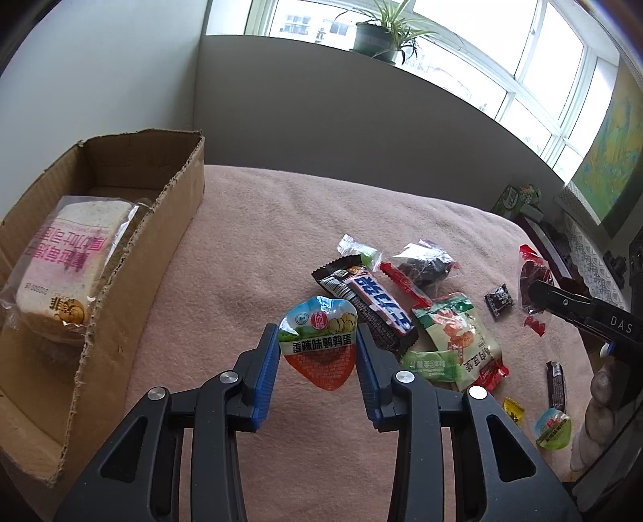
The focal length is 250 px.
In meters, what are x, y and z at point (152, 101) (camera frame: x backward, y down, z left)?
(-0.316, -0.318, 0.315)

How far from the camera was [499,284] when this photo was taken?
0.779 ft

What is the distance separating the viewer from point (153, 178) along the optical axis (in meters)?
0.194

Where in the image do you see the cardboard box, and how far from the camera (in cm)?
[177,193], 13.4 cm

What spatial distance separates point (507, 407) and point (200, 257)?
0.285m

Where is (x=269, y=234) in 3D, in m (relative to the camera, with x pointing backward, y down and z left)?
(-0.204, -0.028, 0.040)

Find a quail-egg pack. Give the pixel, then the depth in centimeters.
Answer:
(319, 346), 11.1 centimeters

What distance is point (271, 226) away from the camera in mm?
210

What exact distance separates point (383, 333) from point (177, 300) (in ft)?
0.455

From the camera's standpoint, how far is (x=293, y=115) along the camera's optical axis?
561mm

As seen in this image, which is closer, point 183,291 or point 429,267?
point 183,291

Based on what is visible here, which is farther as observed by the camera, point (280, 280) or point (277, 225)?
point (277, 225)

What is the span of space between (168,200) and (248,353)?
10.0 centimetres

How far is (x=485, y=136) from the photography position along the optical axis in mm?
586

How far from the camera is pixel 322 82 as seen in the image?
0.496 m

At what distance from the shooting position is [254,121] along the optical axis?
565 mm

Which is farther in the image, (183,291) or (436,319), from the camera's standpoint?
(436,319)

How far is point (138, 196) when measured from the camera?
7.51 inches

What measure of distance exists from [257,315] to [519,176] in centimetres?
106.5
